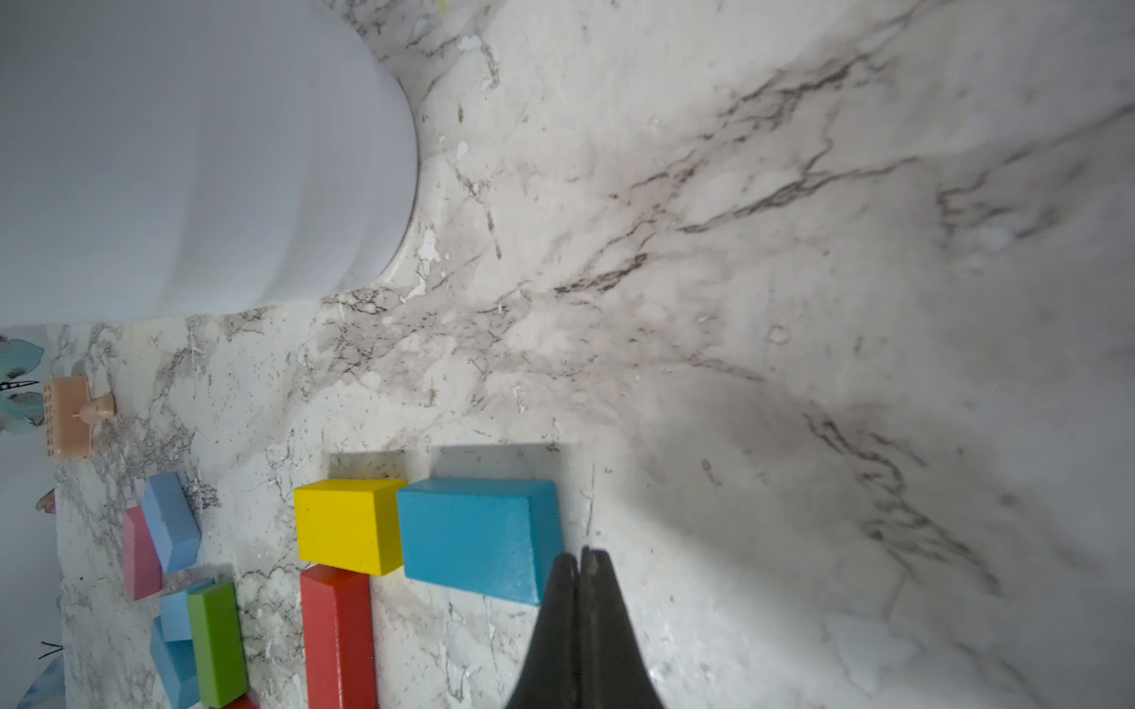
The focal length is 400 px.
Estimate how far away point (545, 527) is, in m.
0.117
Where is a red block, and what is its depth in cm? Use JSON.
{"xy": [333, 589], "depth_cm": 16.3}
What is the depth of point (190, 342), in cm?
27.6
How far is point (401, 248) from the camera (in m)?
0.158
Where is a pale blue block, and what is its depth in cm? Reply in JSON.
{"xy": [175, 601], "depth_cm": 26.1}
